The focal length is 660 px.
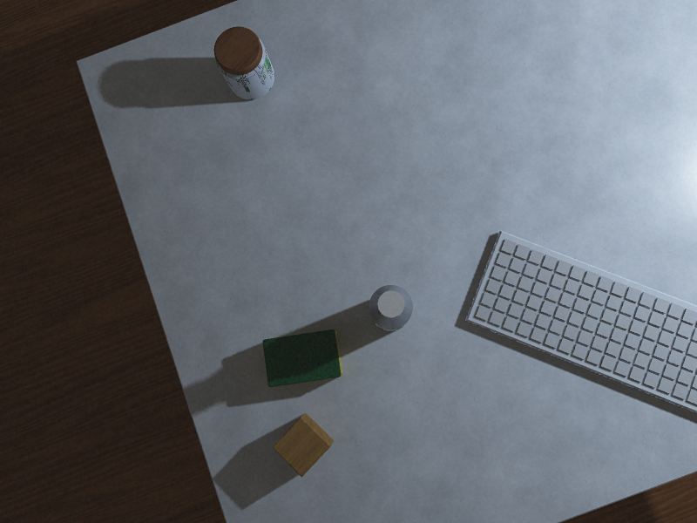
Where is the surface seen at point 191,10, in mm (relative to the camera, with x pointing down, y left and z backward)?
(-677, 425, -1779)

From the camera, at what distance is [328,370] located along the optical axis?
848 mm

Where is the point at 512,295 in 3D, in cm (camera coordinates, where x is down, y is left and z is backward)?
(4.5, -21.7, -87.0)

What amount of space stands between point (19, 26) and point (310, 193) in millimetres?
1341

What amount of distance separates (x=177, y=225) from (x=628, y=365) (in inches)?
24.92

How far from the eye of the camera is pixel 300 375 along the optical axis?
84.9 centimetres

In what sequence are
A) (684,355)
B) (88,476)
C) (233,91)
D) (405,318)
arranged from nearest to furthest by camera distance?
(405,318), (684,355), (233,91), (88,476)

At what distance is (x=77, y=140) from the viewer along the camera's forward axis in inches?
68.83

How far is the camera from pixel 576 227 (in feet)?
2.92

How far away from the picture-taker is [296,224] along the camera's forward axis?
914 millimetres

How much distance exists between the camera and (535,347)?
0.86 m

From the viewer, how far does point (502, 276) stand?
87.1 centimetres

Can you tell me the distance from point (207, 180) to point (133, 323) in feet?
2.84

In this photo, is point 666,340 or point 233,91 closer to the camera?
point 666,340

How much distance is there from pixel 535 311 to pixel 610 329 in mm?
98

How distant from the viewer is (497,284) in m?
0.87

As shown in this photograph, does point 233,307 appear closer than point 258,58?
No

